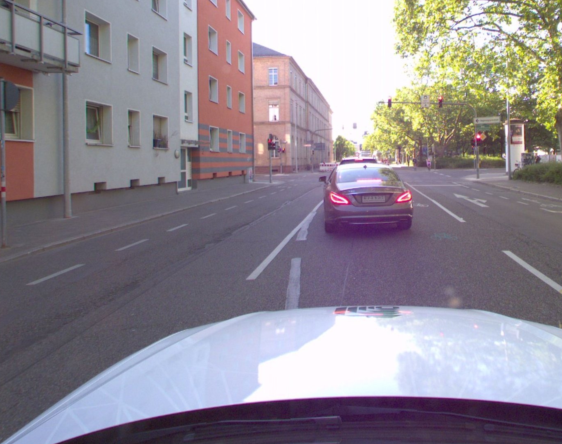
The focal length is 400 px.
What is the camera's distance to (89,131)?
13.9m

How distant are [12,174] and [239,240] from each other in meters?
6.26

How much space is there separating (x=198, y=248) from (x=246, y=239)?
94cm

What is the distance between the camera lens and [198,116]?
823 inches

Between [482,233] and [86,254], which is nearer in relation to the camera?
[482,233]

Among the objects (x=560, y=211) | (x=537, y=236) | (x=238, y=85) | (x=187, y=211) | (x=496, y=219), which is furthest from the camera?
(x=238, y=85)

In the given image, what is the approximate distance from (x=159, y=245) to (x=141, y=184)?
840 cm

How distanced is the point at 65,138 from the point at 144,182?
176 inches

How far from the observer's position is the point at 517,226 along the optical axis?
797 centimetres

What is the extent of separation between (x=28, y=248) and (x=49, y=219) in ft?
12.3

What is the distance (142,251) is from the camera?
803 cm

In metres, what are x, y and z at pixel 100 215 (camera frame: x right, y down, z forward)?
(-5.10, -0.33, 13.12)

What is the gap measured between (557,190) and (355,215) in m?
12.5

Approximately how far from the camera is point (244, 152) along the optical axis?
28463mm

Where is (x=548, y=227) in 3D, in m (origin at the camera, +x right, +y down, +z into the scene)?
(5.70, 0.19, 7.66)

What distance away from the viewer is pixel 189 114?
66.8 ft

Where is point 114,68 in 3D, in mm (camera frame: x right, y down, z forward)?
(-5515, -5232, 14274)

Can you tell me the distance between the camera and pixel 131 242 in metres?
9.11

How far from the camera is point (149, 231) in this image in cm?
1034

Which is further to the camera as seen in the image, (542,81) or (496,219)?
(542,81)

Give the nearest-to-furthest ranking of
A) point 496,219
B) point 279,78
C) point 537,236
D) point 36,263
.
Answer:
point 537,236
point 36,263
point 496,219
point 279,78

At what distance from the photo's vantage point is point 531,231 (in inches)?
291

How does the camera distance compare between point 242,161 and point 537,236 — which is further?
point 242,161
